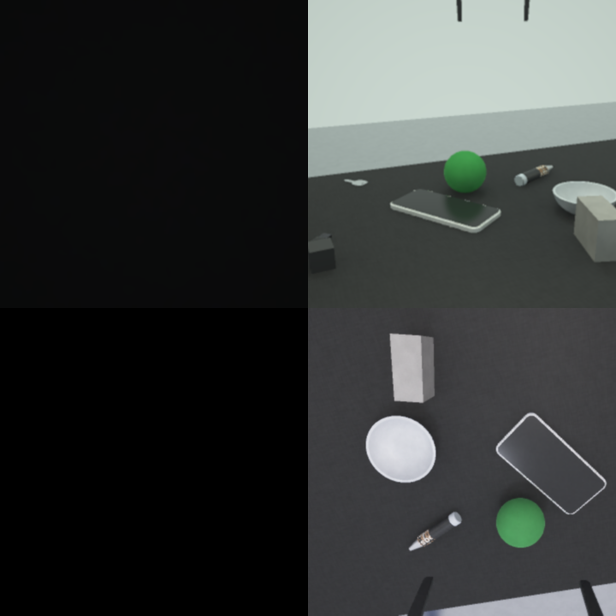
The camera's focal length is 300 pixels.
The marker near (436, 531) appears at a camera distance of 17.5 inches.
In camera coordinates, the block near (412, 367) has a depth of 13.0 inches.
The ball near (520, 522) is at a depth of 14.5 inches.
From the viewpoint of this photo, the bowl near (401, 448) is 16.6 inches away.
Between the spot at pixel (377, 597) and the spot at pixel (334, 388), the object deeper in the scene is the spot at pixel (377, 597).
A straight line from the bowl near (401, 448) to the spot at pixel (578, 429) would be 9.6 inches long.
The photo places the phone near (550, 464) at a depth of 15.3 inches.
